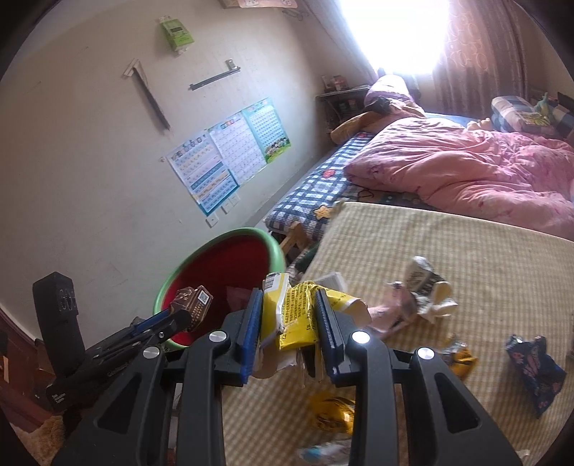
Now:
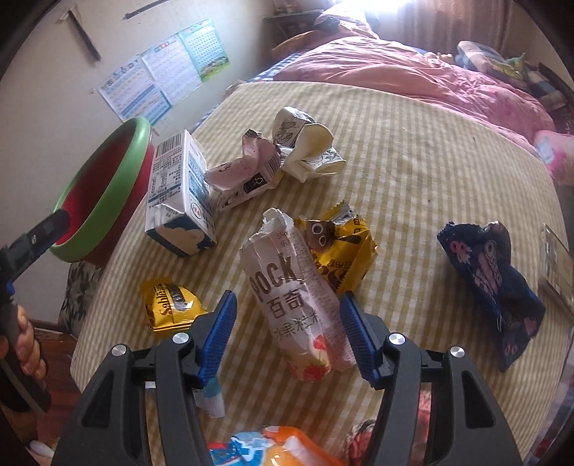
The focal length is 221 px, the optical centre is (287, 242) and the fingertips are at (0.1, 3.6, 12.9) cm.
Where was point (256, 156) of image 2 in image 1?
[400, 304]
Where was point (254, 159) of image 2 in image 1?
[400, 306]
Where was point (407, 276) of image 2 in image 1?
[487, 374]
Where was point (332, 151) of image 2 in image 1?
[447, 298]
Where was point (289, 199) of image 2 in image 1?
[418, 332]
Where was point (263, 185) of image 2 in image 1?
[401, 322]
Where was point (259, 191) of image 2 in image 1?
[398, 327]
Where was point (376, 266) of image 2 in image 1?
[471, 372]
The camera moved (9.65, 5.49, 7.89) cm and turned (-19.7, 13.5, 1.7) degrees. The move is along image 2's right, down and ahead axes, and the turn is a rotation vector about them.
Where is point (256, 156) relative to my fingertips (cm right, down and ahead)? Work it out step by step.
Same point in image 1: (400, 304)
Lens distortion: too large to triangulate
Depth by eye: about 16.6 cm
Right of the camera: about -2.5 cm
Down from the camera: about -6.8 cm
Offset = (right, down, depth) - fingertips = (-2.5, -6.8, 16.6) - (0.1, 3.6, 12.9) = (-2.6, -10.4, 3.7) cm
Between the fingers? no
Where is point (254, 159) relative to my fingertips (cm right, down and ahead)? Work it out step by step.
Same point in image 1: (400, 306)
Lens distortion: too large to triangulate
Depth by eye: about 16.4 cm
Right of the camera: about -2.6 cm
Down from the camera: about -6.5 cm
Offset = (right, down, depth) - fingertips = (-2.6, -6.5, 16.4) - (0.1, 3.6, 12.9) = (-2.7, -10.1, 3.5) cm
Between the fingers? no
